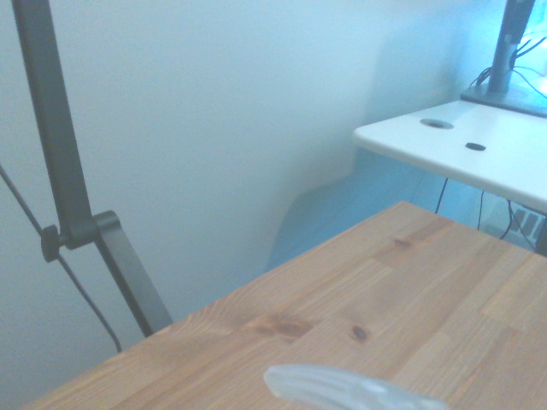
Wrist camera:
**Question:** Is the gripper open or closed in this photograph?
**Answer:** This cannot be determined, as too little of the gripper is visible.

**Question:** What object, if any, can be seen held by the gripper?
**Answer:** No held object is visible.

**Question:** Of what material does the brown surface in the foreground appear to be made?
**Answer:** Wood

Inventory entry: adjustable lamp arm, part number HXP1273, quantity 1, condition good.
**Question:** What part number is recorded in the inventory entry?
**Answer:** HXP1273

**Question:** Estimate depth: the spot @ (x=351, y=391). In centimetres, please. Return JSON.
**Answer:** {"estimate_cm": 39.9}

